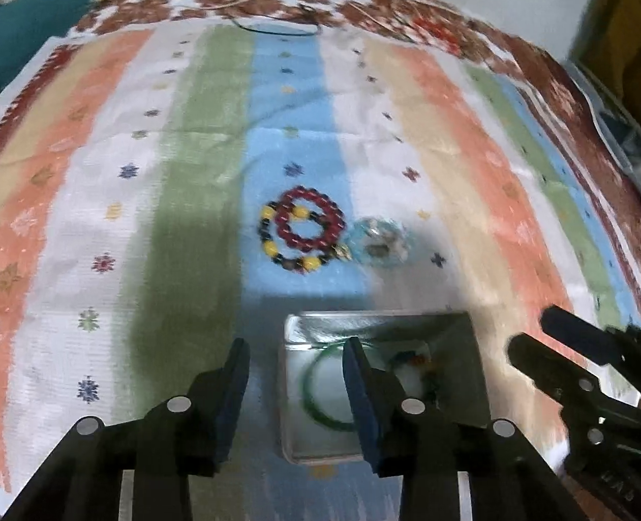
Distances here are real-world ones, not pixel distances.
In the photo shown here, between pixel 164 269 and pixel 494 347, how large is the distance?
0.324 m

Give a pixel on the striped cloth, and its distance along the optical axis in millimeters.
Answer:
[199, 138], 331 millimeters

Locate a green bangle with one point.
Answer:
[312,406]

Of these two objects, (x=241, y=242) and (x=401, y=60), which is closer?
(x=241, y=242)

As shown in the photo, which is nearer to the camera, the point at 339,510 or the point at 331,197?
the point at 339,510

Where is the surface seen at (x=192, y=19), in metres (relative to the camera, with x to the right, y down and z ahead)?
(-0.268, -0.542, 0.500)

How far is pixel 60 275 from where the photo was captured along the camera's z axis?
0.710 ft

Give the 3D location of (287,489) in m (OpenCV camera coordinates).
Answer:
(-0.020, 0.164, 0.180)

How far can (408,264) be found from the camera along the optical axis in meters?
0.305

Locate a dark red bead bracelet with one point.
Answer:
(310, 220)

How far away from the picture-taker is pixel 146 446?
0.184 ft

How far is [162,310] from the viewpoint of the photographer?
22.7 centimetres

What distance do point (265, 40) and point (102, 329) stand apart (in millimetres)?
556

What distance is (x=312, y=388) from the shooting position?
0.226 metres

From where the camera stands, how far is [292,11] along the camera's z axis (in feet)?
1.895

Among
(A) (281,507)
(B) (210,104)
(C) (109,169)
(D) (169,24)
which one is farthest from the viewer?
(D) (169,24)

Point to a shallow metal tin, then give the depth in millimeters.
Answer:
[290, 394], 219 millimeters

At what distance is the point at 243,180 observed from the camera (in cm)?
31.3

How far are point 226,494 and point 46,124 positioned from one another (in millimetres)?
528

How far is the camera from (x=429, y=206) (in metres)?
0.347

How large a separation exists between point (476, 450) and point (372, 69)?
583mm
